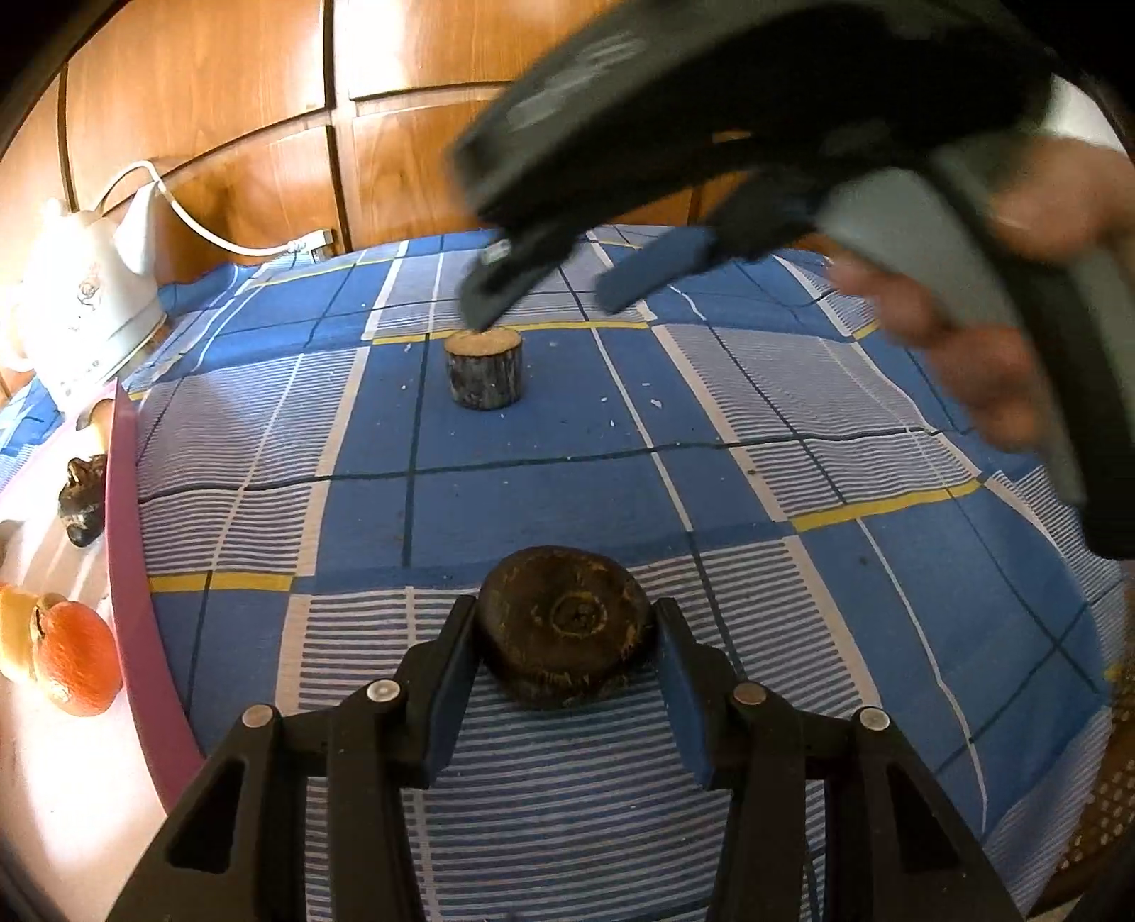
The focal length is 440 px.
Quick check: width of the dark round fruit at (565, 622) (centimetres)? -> Approximately 4.3 centimetres
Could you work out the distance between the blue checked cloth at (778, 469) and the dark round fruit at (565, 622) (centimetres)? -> Approximately 12.3 centimetres
